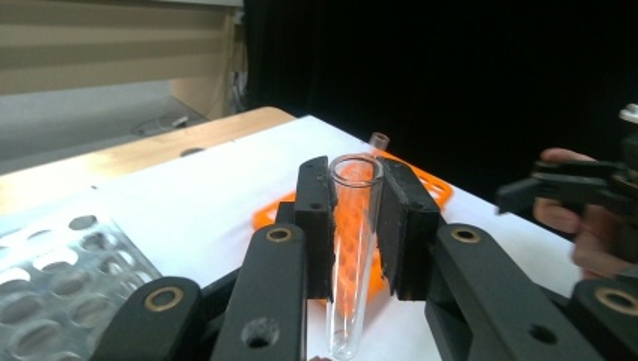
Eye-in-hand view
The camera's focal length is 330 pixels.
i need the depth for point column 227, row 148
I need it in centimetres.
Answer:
48.6 cm
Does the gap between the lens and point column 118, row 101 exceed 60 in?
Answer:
yes
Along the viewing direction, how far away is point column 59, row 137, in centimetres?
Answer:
156.9 cm
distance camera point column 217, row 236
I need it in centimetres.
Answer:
33.6 cm
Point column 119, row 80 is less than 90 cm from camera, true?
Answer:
no
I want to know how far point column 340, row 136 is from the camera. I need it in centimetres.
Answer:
59.1 cm
